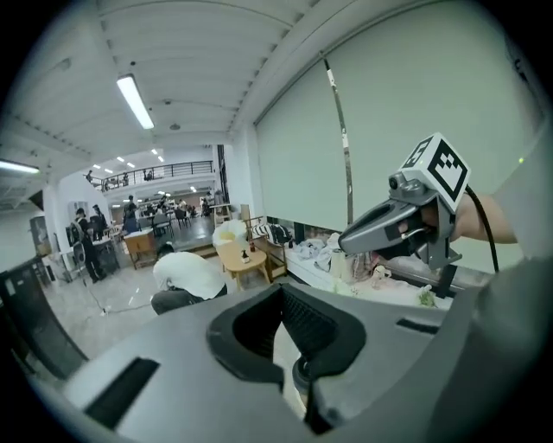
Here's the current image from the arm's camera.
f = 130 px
Compute the depth of the surface at column 289, row 242 in camera coordinates.
1. 3.7 m 2. 1.8 m
Answer: 2. 1.8 m
Could you work out the distance between the surface at column 371, row 150 and the surface at column 219, row 175?
1. 2.3 m 2. 10.5 m 3. 1.1 m 4. 4.9 m
Answer: 4. 4.9 m
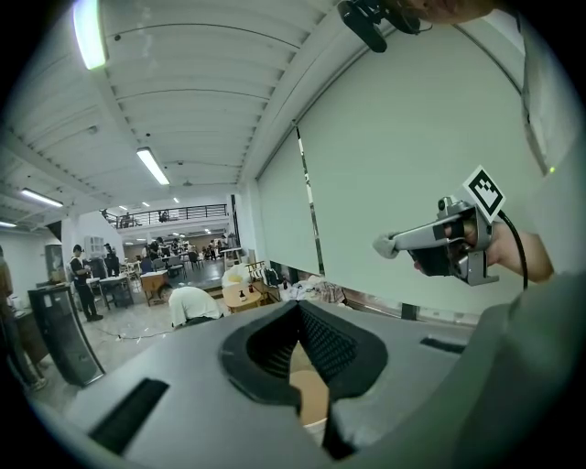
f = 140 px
Compute the depth of the surface at column 210, row 234 in camera coordinates.
1. 7.8 m 2. 5.2 m 3. 11.8 m 4. 17.7 m
Answer: 2. 5.2 m
Could you work out the distance between the surface at column 210, row 234 and the surface at column 337, row 227?
1. 11.7 m 2. 24.6 m 3. 5.6 m
Answer: 3. 5.6 m
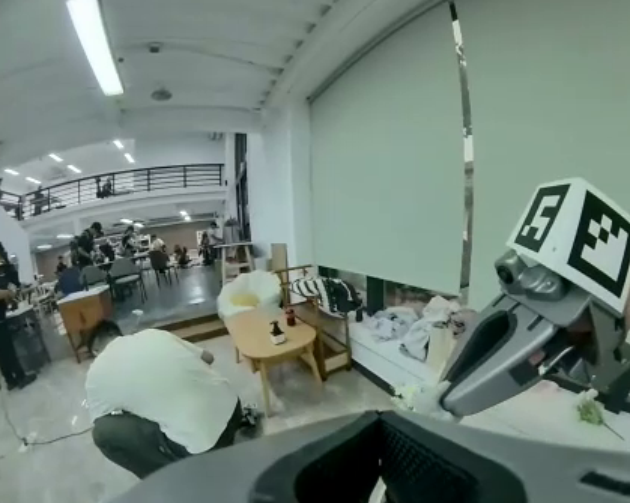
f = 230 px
Compute the depth of the surface at column 166, row 310 in camera coordinates.
1. 3.2 m 2. 6.3 m 3. 12.7 m 4. 1.6 m
Answer: 1. 3.2 m
Could you work out the distance between the surface at column 233, row 338 and the surface at column 166, row 310?
1. 1.2 m 2. 0.6 m 3. 2.4 m
Answer: 3. 2.4 m
